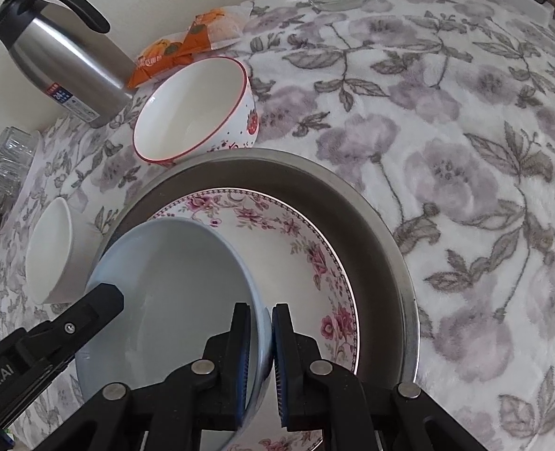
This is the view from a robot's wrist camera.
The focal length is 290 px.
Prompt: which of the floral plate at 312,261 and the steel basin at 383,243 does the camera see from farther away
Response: the floral plate

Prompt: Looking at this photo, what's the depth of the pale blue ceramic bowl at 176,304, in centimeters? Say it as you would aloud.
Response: fourteen centimetres

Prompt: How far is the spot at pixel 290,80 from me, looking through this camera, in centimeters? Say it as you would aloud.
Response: twenty-seven centimetres

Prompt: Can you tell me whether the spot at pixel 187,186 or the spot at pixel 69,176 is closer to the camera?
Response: the spot at pixel 187,186

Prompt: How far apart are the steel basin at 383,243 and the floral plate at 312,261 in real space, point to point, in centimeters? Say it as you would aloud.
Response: four centimetres

